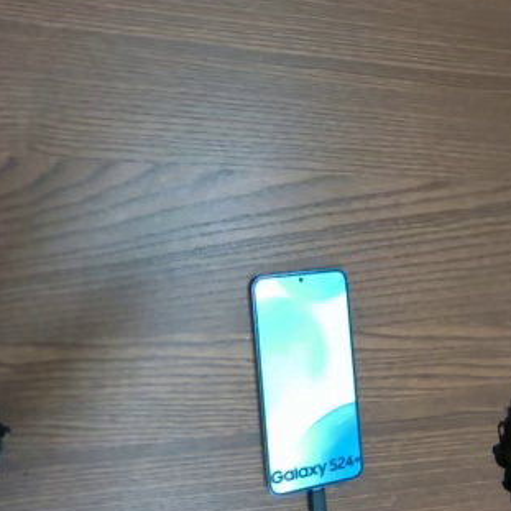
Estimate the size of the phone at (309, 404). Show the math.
Real size ≈ 15.8 cm
Opposite edges: (298, 273), (316, 487)
Apparent size = sqrt((316 - 298)^2 + (487 - 273)^2) = 215 px
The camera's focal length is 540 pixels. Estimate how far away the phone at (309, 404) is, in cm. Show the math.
Distance = focal length * real size / apparent size = 540 * 15.8 / 215 = 39.7 cm
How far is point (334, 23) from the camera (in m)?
0.428
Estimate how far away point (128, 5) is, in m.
0.378
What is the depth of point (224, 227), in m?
0.390
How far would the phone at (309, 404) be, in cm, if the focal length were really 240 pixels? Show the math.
Distance = focal length * real size / apparent size = 240 * 15.8 / 215 = 17.6 cm
